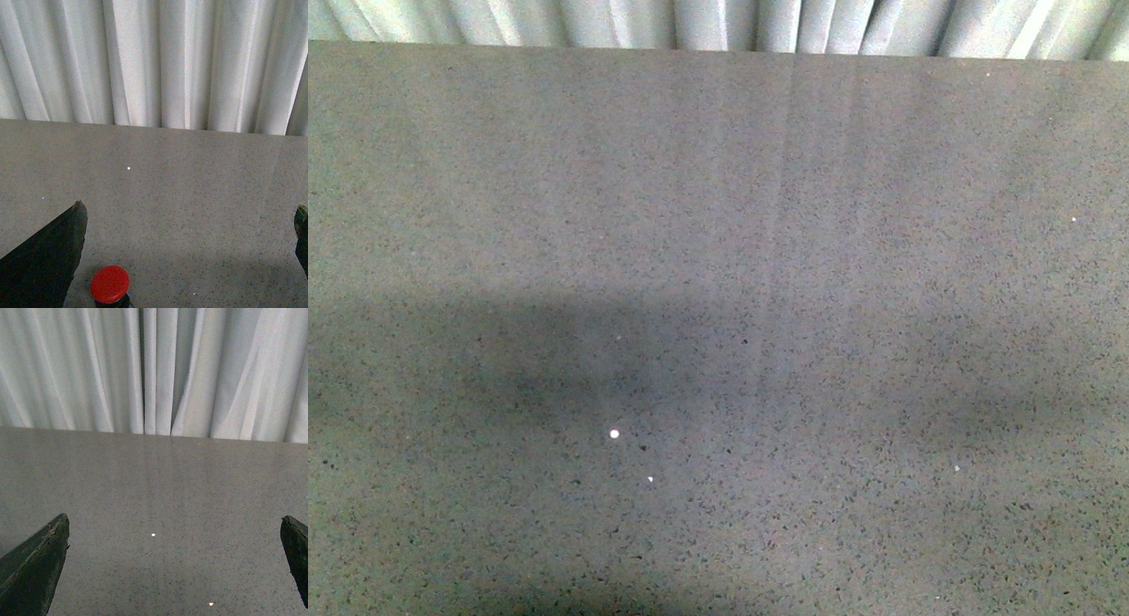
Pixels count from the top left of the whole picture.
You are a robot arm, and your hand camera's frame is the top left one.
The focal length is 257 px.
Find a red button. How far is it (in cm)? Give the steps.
Position in the image: (110, 285)
Edges: (90, 290), (128, 285)
Span in the image = √((128 − 90)² + (290 − 285)²) = 38 px
Physical span ≈ 3.8 cm
Depth = focal length × physical span / span in the image = 257 × 3.8 / 38 = 25.7 cm
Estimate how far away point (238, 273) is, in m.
0.337
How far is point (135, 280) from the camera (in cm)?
32.9
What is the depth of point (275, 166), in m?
0.567
